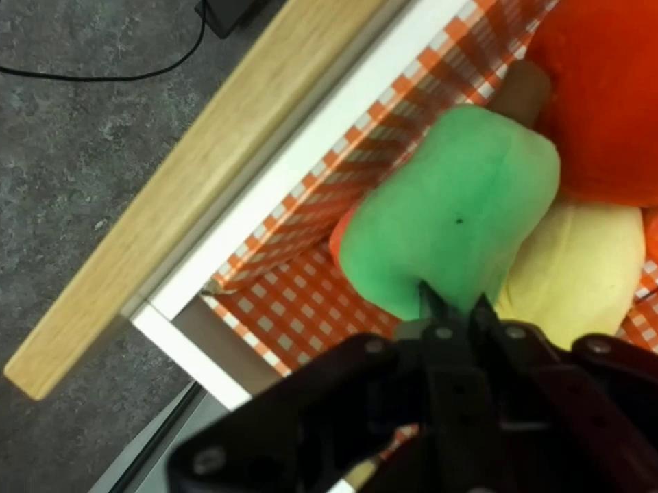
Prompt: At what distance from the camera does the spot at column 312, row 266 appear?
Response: 23.6 centimetres

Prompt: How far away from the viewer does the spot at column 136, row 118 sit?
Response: 111.1 centimetres

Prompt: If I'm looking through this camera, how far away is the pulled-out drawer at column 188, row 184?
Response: 14.7 centimetres

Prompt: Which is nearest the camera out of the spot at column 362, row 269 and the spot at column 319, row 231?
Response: the spot at column 362, row 269

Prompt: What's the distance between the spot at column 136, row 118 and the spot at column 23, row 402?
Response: 95.5 centimetres

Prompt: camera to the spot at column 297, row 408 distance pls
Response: 9.9 centimetres

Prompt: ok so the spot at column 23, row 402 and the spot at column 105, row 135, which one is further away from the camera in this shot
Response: the spot at column 23, row 402

